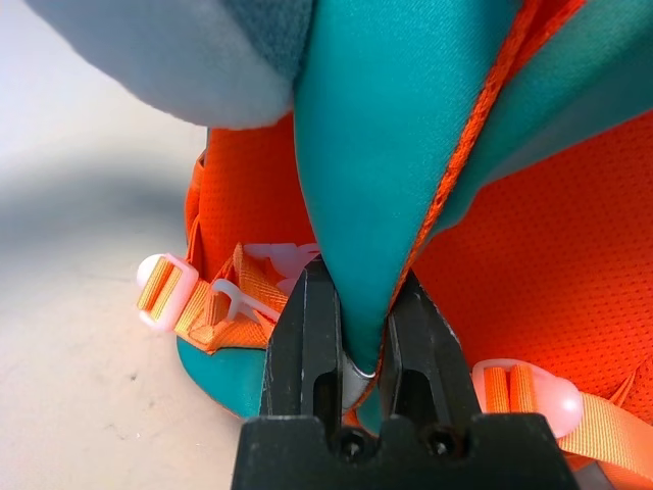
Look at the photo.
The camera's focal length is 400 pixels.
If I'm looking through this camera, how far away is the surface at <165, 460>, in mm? 187 millimeters
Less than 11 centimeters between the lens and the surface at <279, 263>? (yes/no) No
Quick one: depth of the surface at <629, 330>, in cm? 13.3 centimeters
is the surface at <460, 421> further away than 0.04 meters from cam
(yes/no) Yes
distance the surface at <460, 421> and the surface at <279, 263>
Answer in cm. 9.4 centimeters
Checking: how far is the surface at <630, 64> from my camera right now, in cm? 6.7 centimeters
